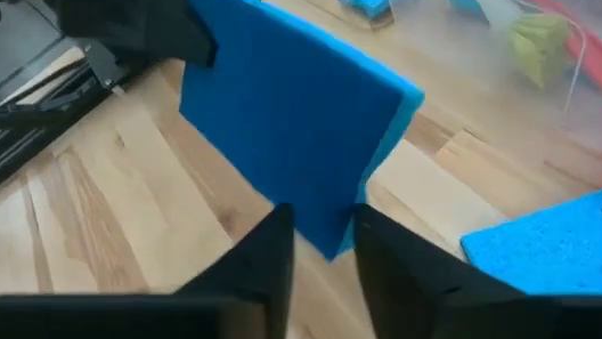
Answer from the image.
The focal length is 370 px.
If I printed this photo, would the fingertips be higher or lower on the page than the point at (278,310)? higher
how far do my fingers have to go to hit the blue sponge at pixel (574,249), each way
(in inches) 6.6 in right / 3.1 in down / 3.8 in forward
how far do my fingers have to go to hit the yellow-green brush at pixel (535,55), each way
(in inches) 6.3 in right / 1.2 in up / 6.5 in forward
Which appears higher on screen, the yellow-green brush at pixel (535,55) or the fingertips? the yellow-green brush at pixel (535,55)
